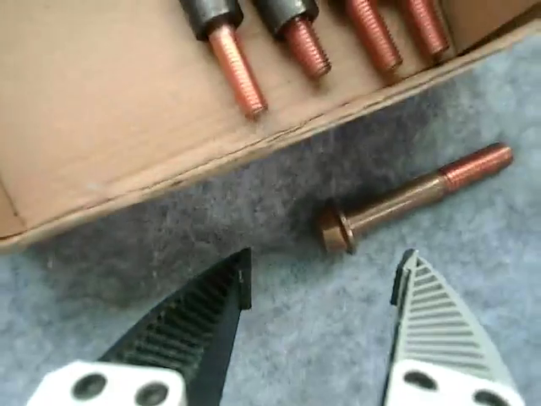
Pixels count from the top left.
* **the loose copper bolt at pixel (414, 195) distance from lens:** 125 mm
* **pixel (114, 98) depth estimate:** 122 mm
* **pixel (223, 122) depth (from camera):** 125 mm
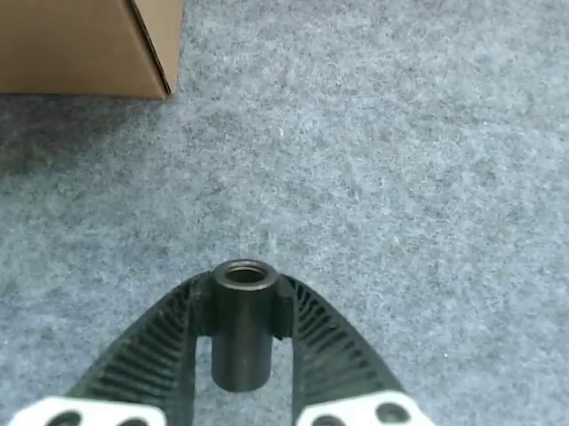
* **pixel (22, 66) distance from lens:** 140 mm
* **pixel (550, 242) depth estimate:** 156 mm
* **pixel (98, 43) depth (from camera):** 129 mm
